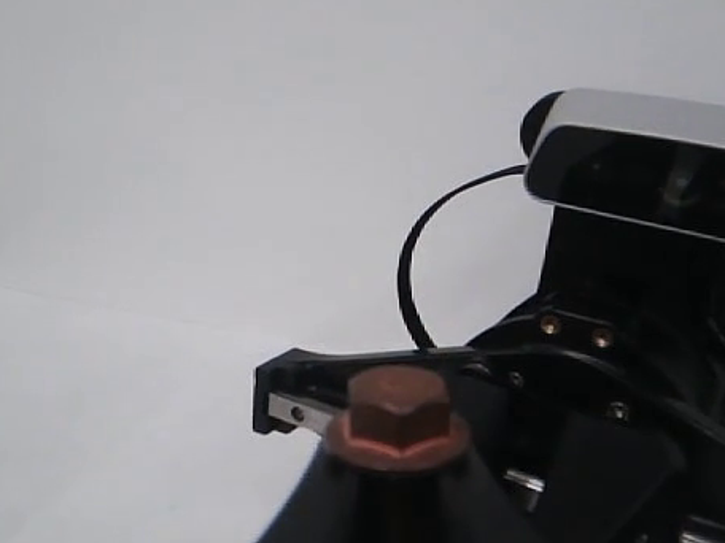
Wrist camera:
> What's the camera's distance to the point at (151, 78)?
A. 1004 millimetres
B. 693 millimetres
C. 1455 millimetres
B. 693 millimetres
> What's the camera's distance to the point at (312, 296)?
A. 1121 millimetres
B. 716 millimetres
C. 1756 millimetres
B. 716 millimetres
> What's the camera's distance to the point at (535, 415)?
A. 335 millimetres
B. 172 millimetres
B. 172 millimetres
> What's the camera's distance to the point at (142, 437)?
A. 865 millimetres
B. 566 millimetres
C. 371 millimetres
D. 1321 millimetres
B. 566 millimetres
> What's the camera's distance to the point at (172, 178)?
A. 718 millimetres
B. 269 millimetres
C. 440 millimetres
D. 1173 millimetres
A. 718 millimetres
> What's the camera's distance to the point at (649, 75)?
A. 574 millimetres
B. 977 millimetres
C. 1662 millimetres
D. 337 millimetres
A. 574 millimetres
